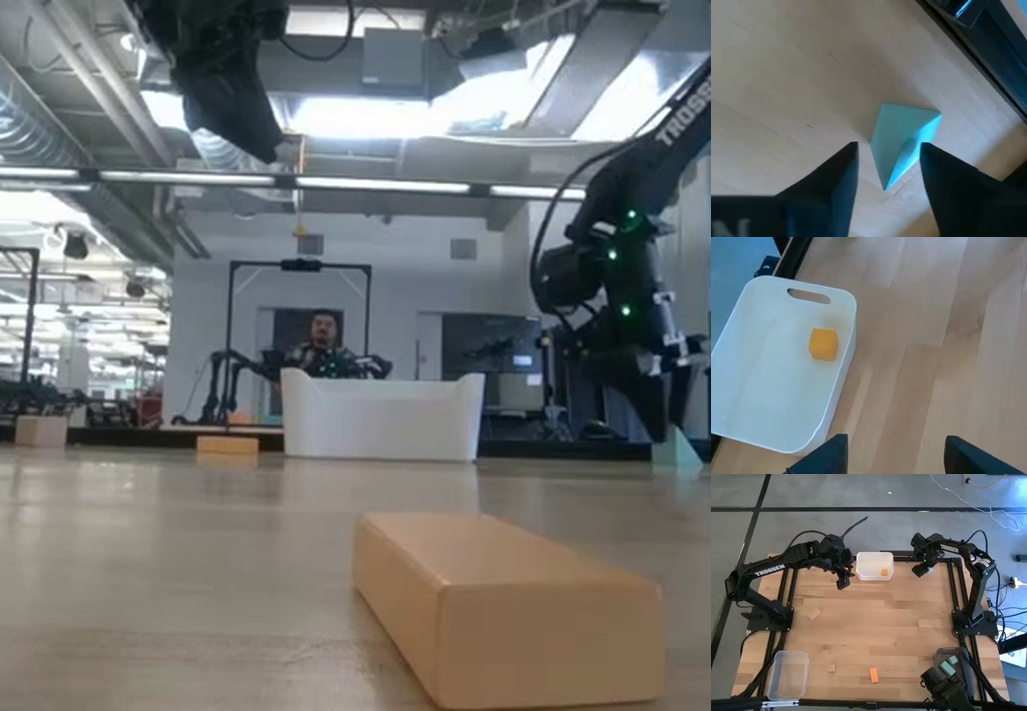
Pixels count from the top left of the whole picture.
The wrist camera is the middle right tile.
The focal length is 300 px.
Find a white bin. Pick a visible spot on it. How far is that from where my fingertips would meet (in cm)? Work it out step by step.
Where the fingertips would meet: at (898, 449), depth ≈ 11.0 cm
White bin: at (735, 398), depth ≈ 39.0 cm
Ahead = object depth - fingertip depth = 39.0 - 11.0 = 28.0 cm
Right of the fingertips ≈ -18.7 cm
Down from the fingertips ≈ -1.7 cm
Total distance = √(ahead² + right² + down²) = √(28.0² + (-18.7)² + (-1.7)²) = 33.7 cm
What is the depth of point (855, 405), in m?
0.39
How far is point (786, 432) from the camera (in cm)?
38.0
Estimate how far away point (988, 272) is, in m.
0.46
